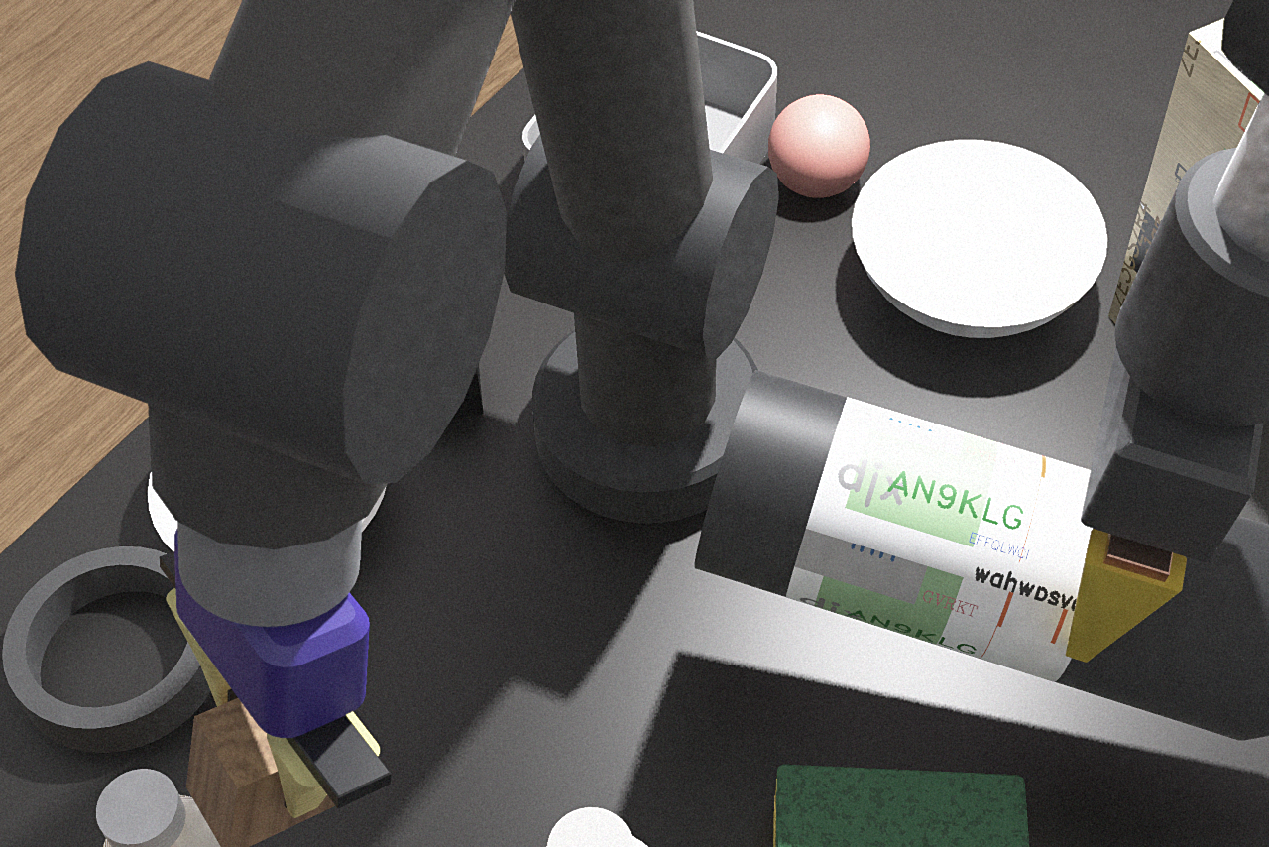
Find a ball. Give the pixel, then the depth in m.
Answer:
[819, 146], 0.994 m

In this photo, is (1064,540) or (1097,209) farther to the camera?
(1097,209)

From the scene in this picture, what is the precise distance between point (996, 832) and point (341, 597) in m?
0.344

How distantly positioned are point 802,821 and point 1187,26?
1.961 feet

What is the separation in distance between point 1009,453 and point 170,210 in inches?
15.86

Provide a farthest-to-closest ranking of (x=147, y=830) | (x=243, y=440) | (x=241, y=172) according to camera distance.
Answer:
1. (x=147, y=830)
2. (x=243, y=440)
3. (x=241, y=172)

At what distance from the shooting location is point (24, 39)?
8.018ft

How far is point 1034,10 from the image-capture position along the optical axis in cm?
112.7

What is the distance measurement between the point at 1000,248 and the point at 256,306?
0.637 m

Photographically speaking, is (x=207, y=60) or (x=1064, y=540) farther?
(x=207, y=60)

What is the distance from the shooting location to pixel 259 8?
1.569 feet

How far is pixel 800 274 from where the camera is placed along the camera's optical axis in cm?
100.3

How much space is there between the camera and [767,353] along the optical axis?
0.971 m

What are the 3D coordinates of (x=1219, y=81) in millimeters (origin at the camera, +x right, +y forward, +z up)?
(260, 814, 152)

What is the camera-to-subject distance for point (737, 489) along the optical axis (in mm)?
731

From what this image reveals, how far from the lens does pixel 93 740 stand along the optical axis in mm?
831

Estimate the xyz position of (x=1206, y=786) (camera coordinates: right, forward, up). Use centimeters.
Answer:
(25.5, 81.7, -16.2)

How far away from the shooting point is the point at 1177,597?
0.711 meters
